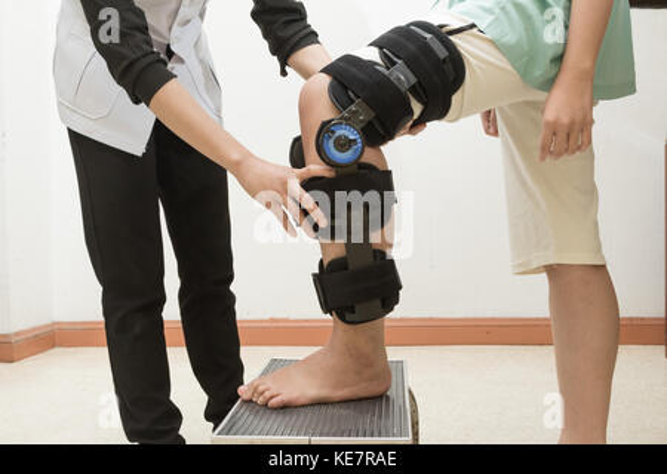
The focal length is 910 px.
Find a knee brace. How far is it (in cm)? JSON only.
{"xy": [356, 179], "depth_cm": 133.9}
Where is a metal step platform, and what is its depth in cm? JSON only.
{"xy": [326, 418], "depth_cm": 137.6}
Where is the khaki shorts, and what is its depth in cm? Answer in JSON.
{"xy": [528, 181], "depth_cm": 152.4}
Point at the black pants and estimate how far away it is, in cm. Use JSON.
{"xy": [144, 270], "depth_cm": 166.9}
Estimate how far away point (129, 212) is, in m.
1.650
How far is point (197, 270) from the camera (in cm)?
180.4
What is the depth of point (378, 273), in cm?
135.6
